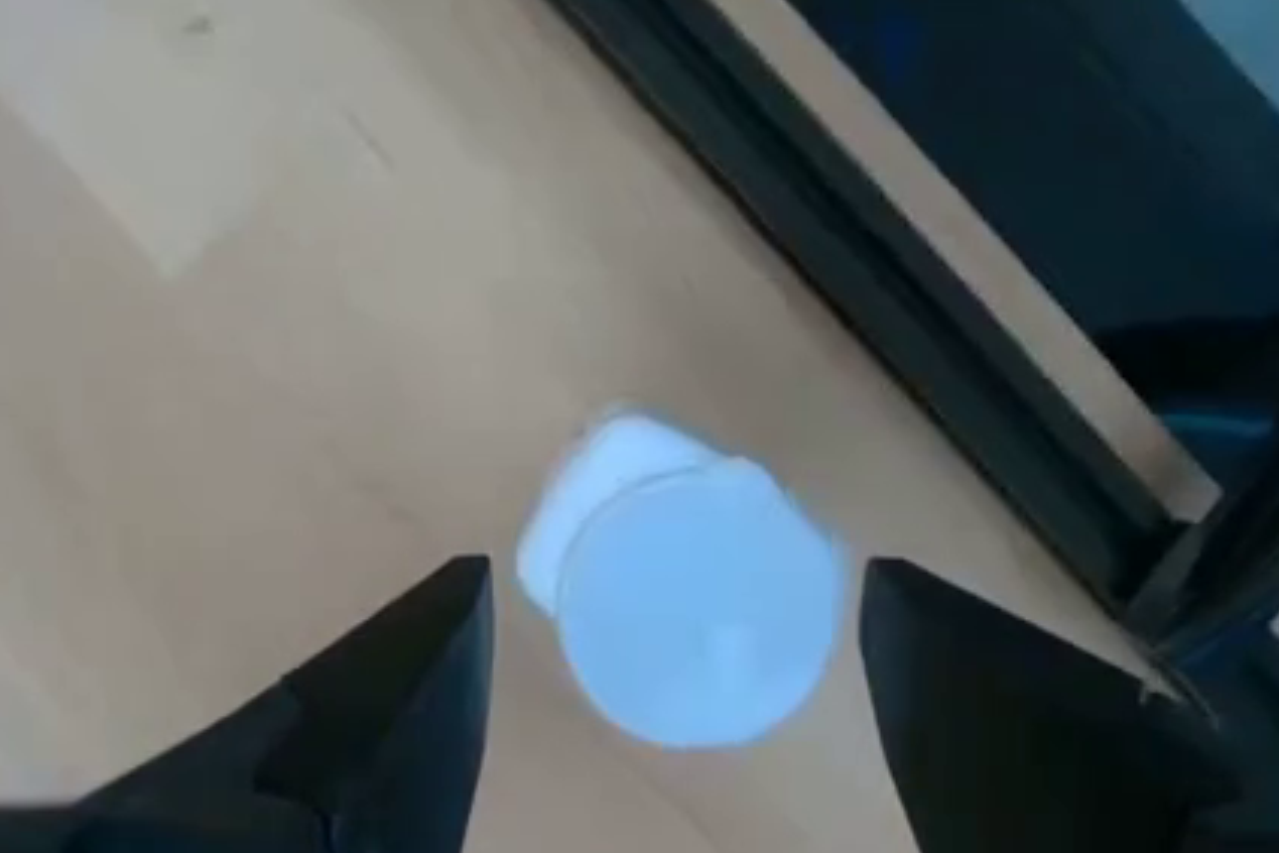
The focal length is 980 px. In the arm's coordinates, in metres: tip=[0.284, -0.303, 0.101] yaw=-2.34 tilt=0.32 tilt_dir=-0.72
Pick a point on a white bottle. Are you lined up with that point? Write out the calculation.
White bottle: at (681, 597)
Spot straight below the gripper: (670, 560)
Gap right in the picture ≈ 0.001 m
Gap up in the picture ≈ -0.006 m
Picture right, in the arm's axes = (cos(yaw), sin(yaw)) = (cos(-2.34), sin(-2.34)) = (-0.696, -0.718)
Picture up, in the arm's axes = (-sin(yaw), cos(yaw)) = (0.718, -0.696)
Move = gap right * picture right + gap up * picture up = 0.001 * (-0.696, -0.718) + (-0.006) * (0.718, -0.696) = (-0.005, 0.003) m
New position = tip + move = (0.284, -0.303) + (-0.005, 0.003) = (0.279, -0.300) m
Distance to move = sqrt((-0.005)^2 + 0.003^2) = 0.006 m
Lined up (within 0.02 m)? 0.006 < 0.02, so yes
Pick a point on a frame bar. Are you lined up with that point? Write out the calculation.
Frame bar: at (833, 183)
Spot straight below the gripper: (670, 560)
Gap right in the picture ≈ 0.034 m
Gap up in the picture ≈ 0.064 m
Picture right, in the arm's axes = (cos(yaw), sin(yaw)) = (cos(-2.34), sin(-2.34)) = (-0.696, -0.718)
Picture up, in the arm's axes = (-sin(yaw), cos(yaw)) = (0.718, -0.696)
Move = gap right * picture right + gap up * picture up = 0.034 * (-0.696, -0.718) + 0.064 * (0.718, -0.696) = (0.022, -0.069) m
New position = tip + move = (0.284, -0.303) + (0.022, -0.069) = (0.306, -0.372) m
Distance to move = sqrt(0.022^2 + (-0.069)^2) = 0.072 m
Lined up (within 0.02 m)? 0.072 >= 0.02, so no
